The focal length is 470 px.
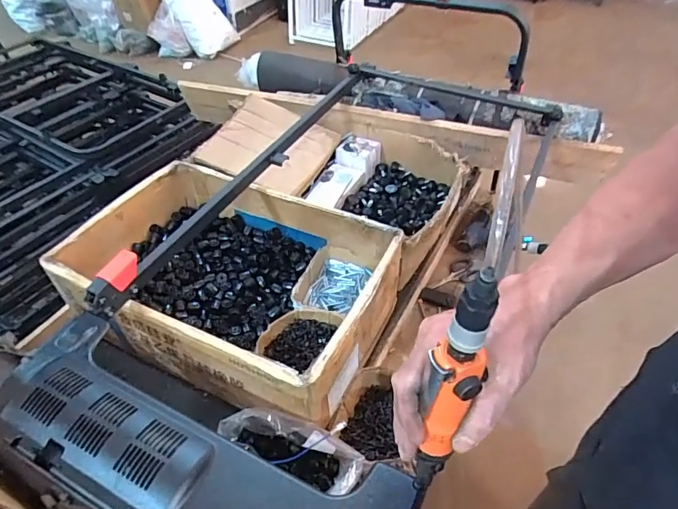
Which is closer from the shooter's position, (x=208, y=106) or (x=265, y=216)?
(x=265, y=216)

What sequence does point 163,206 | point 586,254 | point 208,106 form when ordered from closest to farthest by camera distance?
1. point 586,254
2. point 163,206
3. point 208,106

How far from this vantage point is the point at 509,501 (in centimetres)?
123.1

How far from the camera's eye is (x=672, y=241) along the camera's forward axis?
1.395ft

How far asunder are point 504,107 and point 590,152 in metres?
0.207

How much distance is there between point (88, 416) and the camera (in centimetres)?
51.3

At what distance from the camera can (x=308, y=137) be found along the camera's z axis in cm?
112.9

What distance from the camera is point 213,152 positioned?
1.076 metres

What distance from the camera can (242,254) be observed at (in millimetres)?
951

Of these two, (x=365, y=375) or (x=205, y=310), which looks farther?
(x=205, y=310)

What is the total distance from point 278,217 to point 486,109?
0.538 metres

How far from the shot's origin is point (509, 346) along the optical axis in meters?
0.363

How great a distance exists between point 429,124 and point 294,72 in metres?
0.451

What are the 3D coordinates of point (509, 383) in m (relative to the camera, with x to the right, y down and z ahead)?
(0.129, 0.098, 0.355)

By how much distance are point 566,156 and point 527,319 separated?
0.781 meters

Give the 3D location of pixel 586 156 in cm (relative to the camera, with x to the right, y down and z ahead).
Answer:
(53.0, -21.0, 100.7)

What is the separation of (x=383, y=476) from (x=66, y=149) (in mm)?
1449

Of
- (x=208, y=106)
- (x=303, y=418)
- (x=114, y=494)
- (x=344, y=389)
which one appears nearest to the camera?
(x=114, y=494)

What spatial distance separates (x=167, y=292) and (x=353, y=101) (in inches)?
26.45

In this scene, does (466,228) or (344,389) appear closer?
(344,389)

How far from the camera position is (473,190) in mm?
1202

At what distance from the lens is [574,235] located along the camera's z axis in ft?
1.384

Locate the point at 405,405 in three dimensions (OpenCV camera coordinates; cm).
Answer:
(5.1, 11.5, 35.9)
